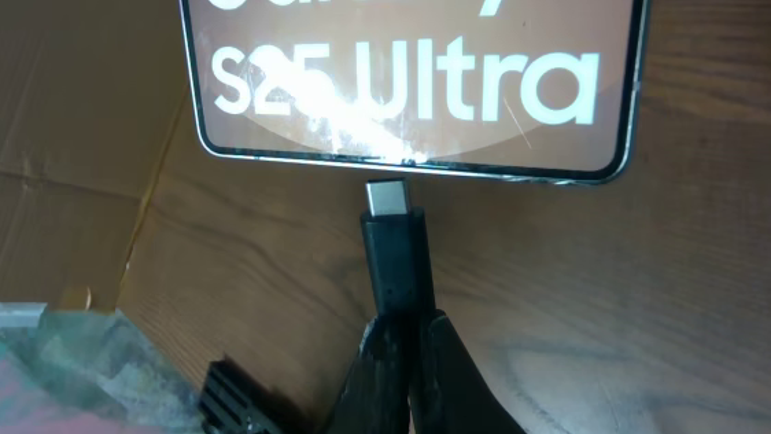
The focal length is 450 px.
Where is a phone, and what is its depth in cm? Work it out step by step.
Location: (402, 56)
Endpoints: (188, 62), (641, 62)
Size in the image = 641 - 188 = 453 px
Real size ≈ 7.7 cm
Distance = focal length × real size / size in the image = 450 × 7.7 / 453 = 7.6 cm
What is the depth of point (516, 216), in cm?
38.6
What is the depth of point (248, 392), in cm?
52.8
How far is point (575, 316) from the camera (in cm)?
34.0
